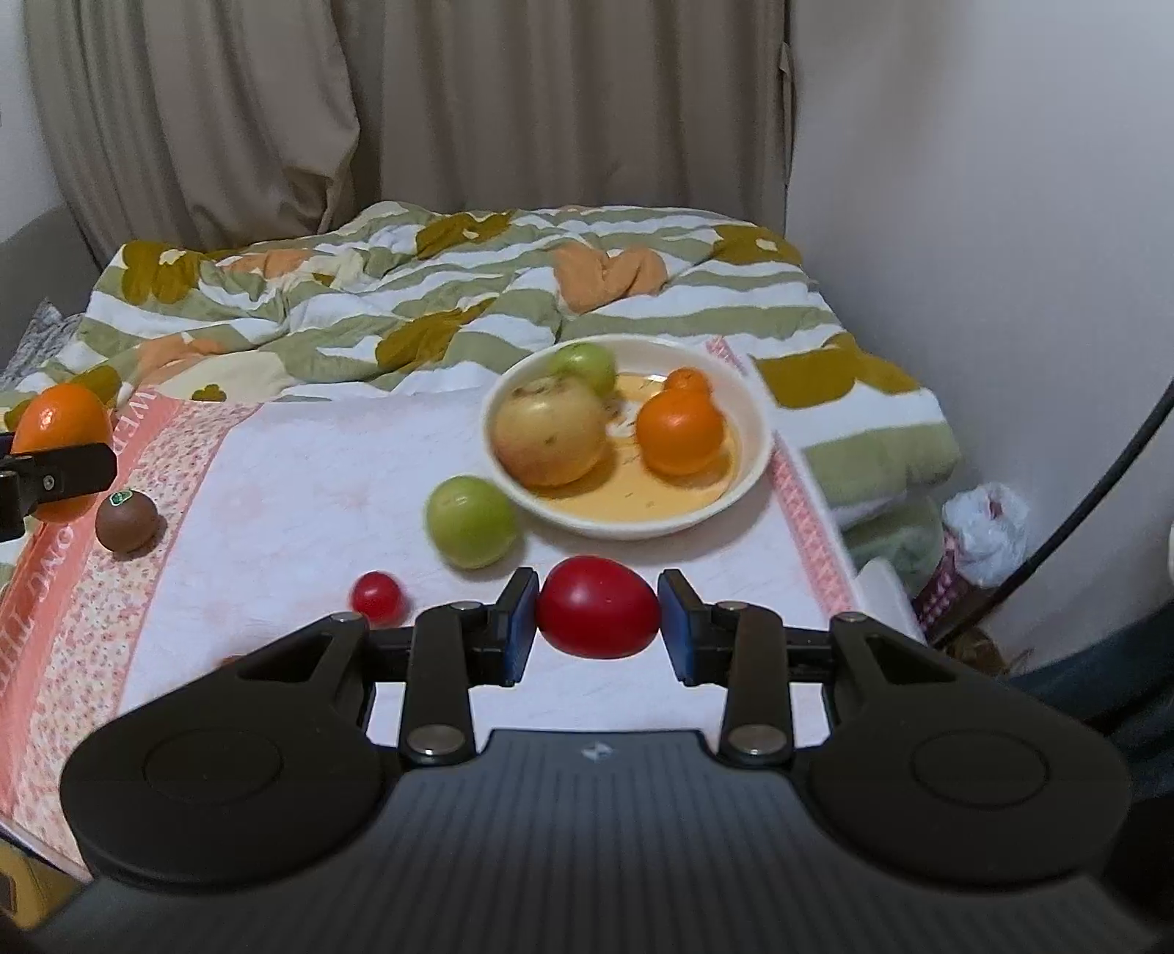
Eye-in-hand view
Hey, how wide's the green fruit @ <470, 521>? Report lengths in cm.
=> 5.0 cm
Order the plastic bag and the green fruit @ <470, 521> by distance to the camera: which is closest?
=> The green fruit
